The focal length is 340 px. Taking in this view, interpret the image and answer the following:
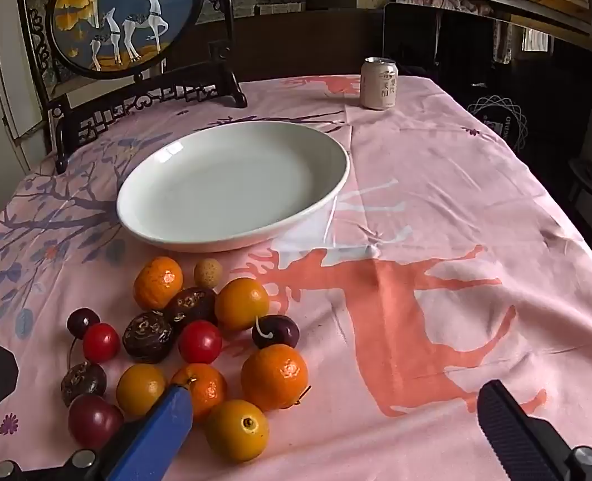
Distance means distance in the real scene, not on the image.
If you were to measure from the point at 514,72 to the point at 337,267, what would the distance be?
136.7 centimetres

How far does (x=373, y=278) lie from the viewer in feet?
0.877

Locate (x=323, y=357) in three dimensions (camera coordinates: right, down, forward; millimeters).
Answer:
(18, 79, 221)

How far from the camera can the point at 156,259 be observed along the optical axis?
10.19 inches

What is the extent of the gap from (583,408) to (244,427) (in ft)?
0.749

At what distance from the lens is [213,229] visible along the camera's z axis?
1.074ft

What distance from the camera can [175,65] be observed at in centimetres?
123.5

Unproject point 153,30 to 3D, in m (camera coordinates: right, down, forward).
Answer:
(-0.281, -0.409, 0.530)

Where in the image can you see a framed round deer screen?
(126, 8)

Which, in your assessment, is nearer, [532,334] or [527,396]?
[527,396]

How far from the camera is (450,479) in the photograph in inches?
5.55

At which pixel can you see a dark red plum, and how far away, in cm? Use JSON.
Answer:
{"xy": [95, 420], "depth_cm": 16.2}

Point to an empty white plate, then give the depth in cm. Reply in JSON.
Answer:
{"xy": [231, 186], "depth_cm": 38.6}

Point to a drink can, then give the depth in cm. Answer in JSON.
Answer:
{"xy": [379, 83], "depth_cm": 53.4}

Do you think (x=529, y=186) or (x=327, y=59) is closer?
(x=529, y=186)

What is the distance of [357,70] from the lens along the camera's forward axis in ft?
3.897

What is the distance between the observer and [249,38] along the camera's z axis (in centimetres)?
114.6

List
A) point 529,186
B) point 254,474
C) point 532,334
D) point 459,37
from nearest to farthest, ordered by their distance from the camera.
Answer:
point 254,474 → point 532,334 → point 529,186 → point 459,37

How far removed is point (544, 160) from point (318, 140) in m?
1.338

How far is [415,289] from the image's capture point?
0.253 metres

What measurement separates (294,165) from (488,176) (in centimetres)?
23.8
